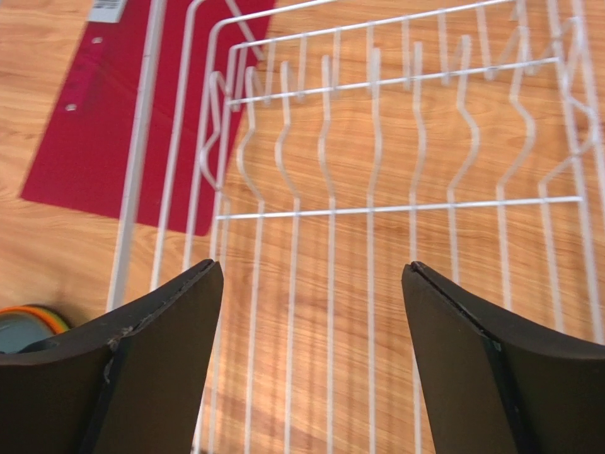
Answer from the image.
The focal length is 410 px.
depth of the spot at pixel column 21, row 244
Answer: roughly 44.4 cm
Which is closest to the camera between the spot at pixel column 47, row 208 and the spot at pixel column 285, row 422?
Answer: the spot at pixel column 285, row 422
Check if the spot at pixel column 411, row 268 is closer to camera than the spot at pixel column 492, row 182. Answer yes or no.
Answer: yes
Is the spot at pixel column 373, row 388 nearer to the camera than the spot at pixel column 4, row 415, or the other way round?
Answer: the spot at pixel column 4, row 415
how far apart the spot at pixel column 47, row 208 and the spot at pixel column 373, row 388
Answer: roughly 38.7 cm
